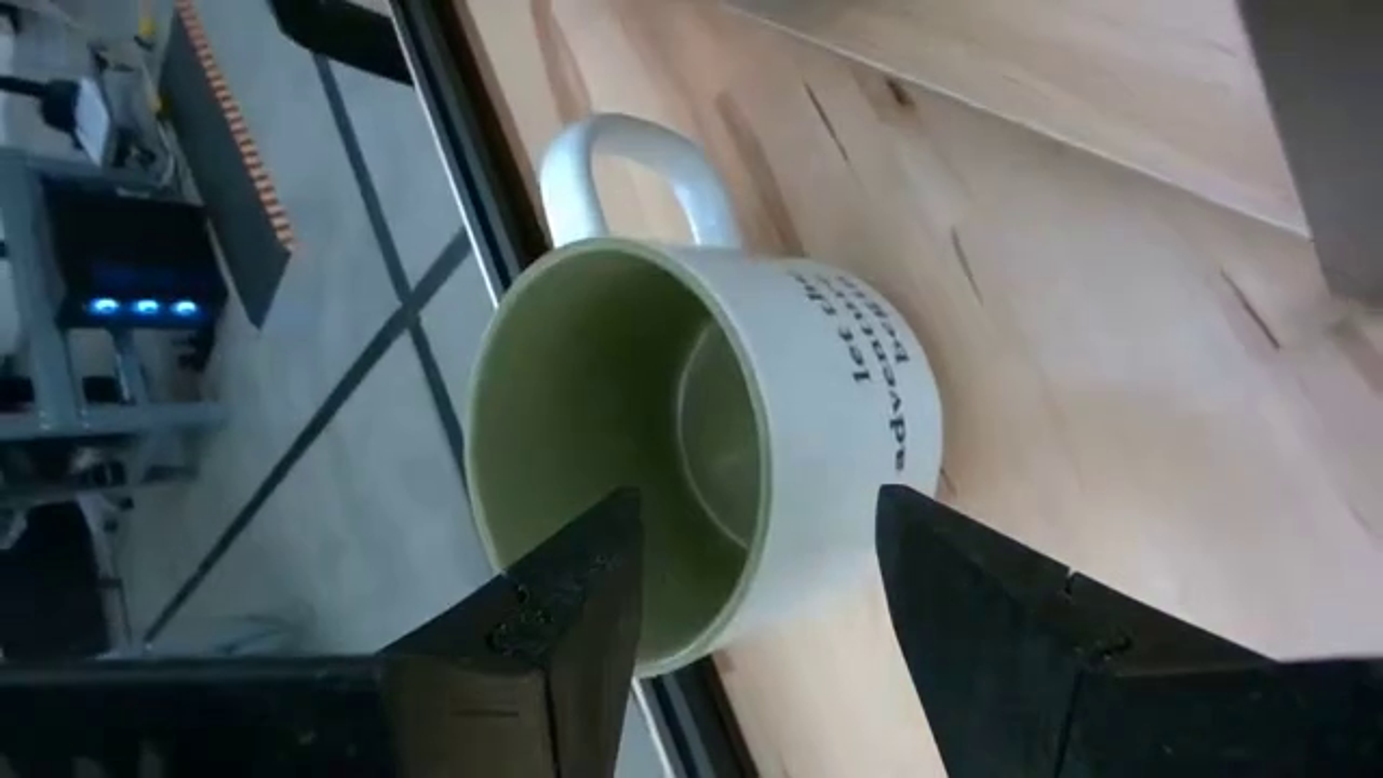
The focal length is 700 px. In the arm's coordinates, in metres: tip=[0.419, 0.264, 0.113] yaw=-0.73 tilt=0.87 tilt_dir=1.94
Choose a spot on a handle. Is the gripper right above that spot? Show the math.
Handle: at (703, 197)
Going straight down, the gripper lands at: (798, 513)
Offset right in the image: about -0.055 m
Offset up in the image: about 0.070 m
Image right, in the arm's axes = (cos(yaw), sin(yaw)) = (cos(-0.73), sin(-0.73)) = (0.745, -0.667)
Image up, in the arm's axes = (-sin(yaw), cos(yaw)) = (0.667, 0.745)
Move = offset right * image right + offset up * image up = -0.055 * (0.745, -0.667) + 0.070 * (0.667, 0.745) = (0.006, 0.089) m
Target = tip + move = (0.419, 0.264) + (0.006, 0.089) = (0.425, 0.353) m
Length of the move = sqrt(0.006^2 + 0.089^2) = 0.089 m
Lined up (within 0.02 m)? 0.089 >= 0.02, so no
